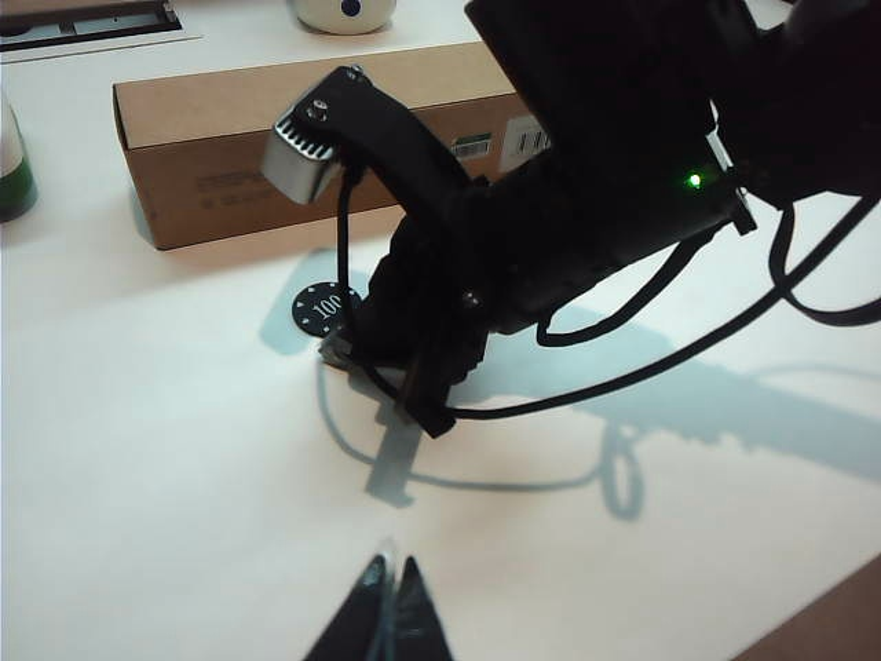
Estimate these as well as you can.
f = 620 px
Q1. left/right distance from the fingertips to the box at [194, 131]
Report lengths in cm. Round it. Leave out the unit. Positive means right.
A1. -13

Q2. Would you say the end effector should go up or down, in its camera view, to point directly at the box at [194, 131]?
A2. up

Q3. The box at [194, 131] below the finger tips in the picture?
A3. no

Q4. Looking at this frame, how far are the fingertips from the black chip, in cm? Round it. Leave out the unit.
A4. 26

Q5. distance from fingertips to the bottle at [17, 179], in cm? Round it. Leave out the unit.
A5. 36

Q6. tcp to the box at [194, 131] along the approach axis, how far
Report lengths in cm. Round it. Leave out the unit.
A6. 27

